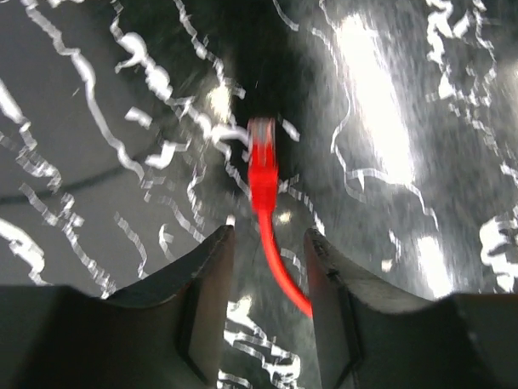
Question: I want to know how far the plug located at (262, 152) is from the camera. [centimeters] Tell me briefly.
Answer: Close to 14.9 cm.

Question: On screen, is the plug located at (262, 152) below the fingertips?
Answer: No.

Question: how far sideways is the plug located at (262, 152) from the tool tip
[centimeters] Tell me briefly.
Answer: 0.3 cm left, roughly.

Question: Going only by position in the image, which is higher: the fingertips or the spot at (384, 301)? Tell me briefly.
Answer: The fingertips are higher in the image.

